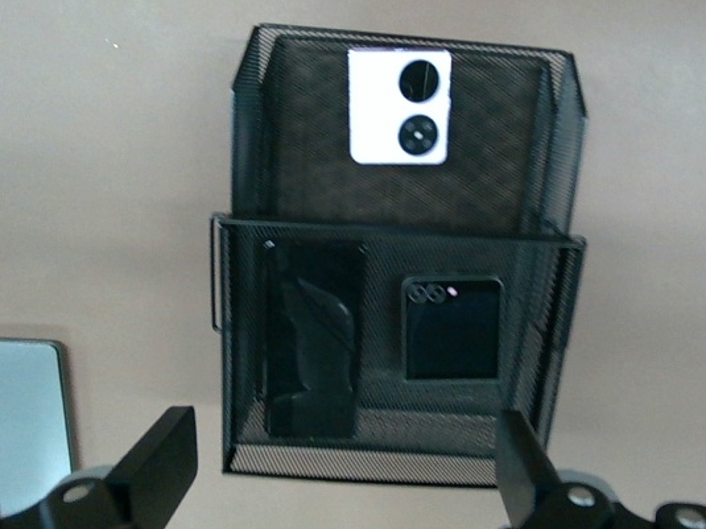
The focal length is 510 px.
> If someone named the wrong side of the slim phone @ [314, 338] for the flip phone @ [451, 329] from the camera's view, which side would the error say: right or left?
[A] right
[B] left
[B] left
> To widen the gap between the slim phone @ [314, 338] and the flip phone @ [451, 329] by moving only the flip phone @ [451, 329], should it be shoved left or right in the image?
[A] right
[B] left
[A] right
